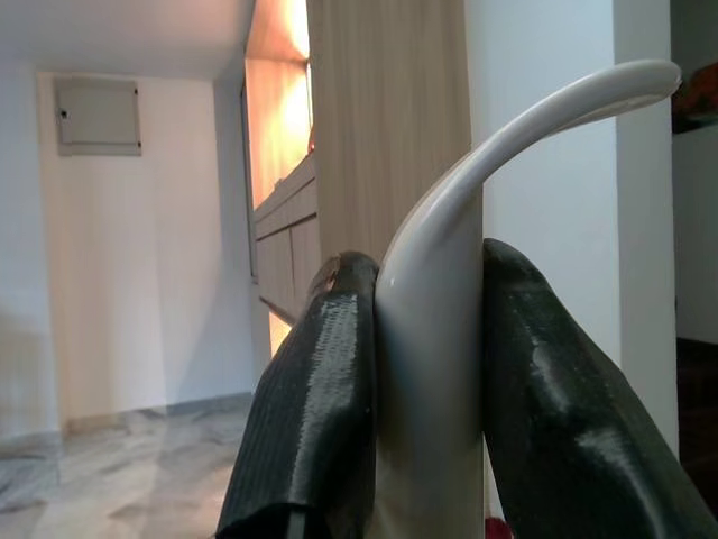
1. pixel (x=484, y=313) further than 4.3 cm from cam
yes
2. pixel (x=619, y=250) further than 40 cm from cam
yes
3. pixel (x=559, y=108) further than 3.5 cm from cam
yes
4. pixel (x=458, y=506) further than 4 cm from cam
yes
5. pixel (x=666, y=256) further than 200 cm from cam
no
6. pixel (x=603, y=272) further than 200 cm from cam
no
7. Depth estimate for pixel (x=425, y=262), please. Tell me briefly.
7.2 cm, roughly.
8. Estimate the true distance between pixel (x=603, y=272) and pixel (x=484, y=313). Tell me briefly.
Estimated: 89.3 cm.
